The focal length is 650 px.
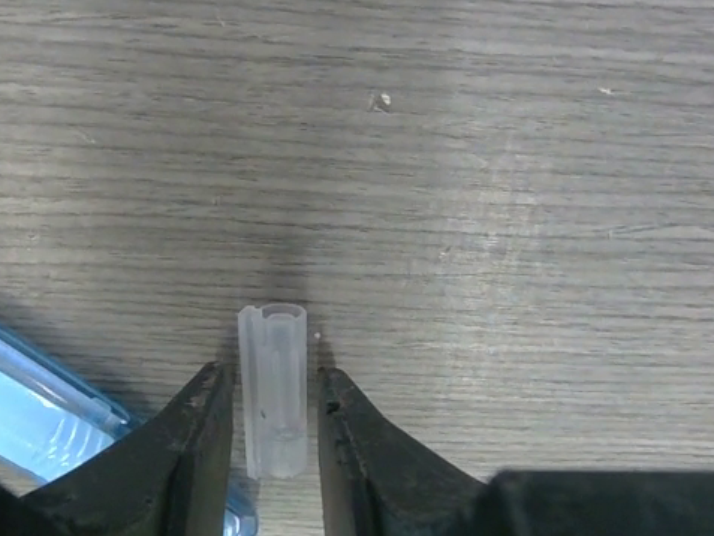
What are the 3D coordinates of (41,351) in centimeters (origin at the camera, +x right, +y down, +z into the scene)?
(-7.1, 1.9, 13.8)

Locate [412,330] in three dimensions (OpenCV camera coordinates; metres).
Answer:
(0.012, 0.014, 0.149)

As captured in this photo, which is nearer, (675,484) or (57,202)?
(675,484)

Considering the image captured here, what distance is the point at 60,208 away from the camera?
13.1 centimetres

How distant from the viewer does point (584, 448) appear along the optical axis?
6.46 inches

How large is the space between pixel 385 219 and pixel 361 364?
34mm

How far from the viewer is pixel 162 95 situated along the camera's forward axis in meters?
0.13

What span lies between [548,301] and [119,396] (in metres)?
0.10

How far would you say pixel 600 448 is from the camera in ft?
0.54

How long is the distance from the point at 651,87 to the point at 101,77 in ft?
0.36

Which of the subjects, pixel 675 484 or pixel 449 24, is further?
pixel 449 24

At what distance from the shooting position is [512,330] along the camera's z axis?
152mm

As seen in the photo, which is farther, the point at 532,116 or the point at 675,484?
the point at 532,116

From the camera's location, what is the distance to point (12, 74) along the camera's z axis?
12.2cm

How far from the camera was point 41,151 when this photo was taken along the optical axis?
0.417 feet

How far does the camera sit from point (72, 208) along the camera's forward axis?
0.13m

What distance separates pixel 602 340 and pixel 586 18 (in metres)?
0.07

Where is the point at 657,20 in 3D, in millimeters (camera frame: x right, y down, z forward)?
(58, -48, 135)

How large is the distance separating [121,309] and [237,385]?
1.24 inches

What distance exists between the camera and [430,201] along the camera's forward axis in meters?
0.14

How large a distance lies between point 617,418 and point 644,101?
0.243 feet
